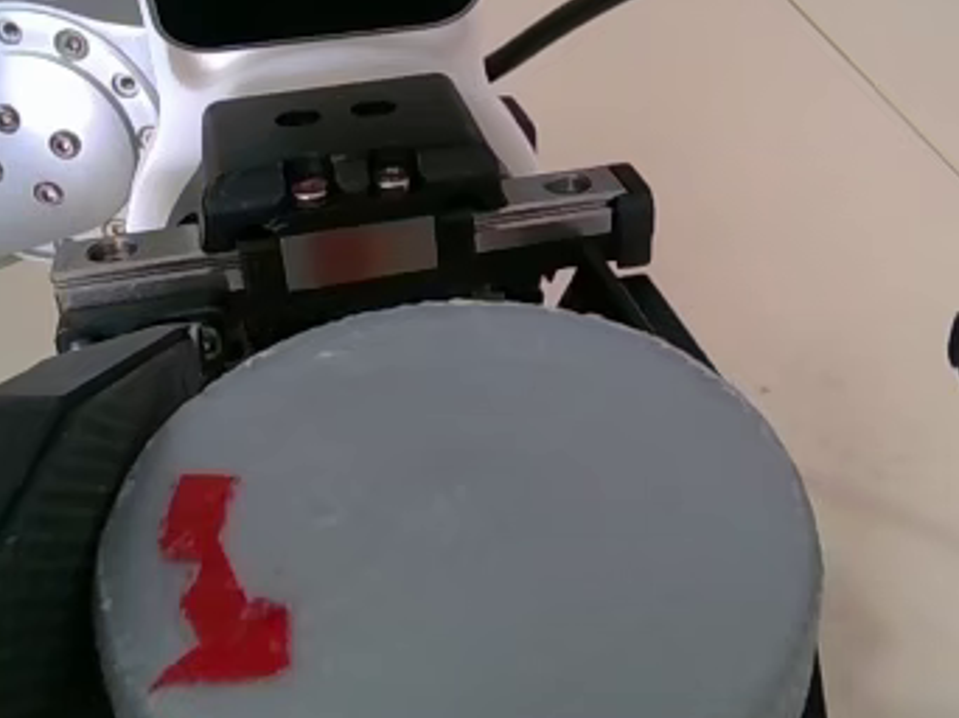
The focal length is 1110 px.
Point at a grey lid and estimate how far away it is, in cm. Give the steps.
Position in the image: (461, 598)
Edges: (96, 618), (817, 618)
Size in the image = 817 - 96 = 721 px
Actual size ~ 4.4 cm
Distance from the camera = focal length * actual size / size in the image = 1110 * 4.4 / 721 = 6.8 cm
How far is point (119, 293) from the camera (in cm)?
13.3
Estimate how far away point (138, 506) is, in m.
0.073
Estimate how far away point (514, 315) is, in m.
0.090
